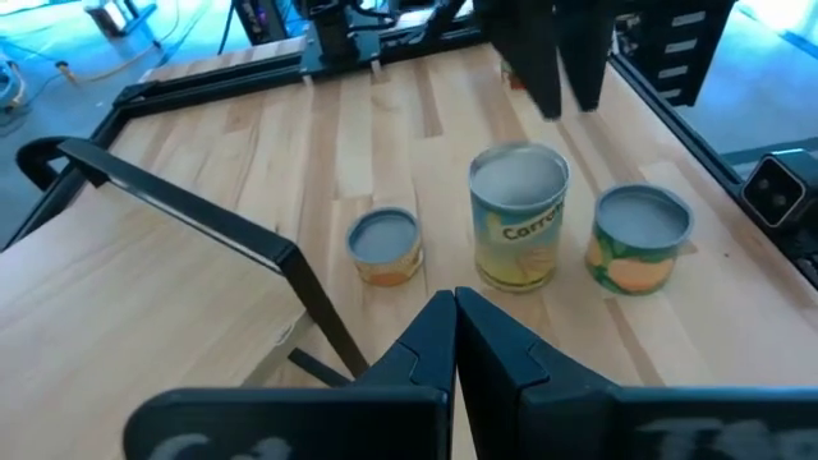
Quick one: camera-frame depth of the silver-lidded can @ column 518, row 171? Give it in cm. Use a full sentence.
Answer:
The camera is separated from the silver-lidded can @ column 518, row 171 by 28.5 cm.
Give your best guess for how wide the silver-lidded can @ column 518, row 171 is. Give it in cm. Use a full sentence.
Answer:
The estimated width of the silver-lidded can @ column 518, row 171 is 5.9 cm.
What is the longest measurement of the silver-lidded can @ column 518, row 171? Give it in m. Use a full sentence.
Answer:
At its longest, the silver-lidded can @ column 518, row 171 measures roughly 0.113 m.
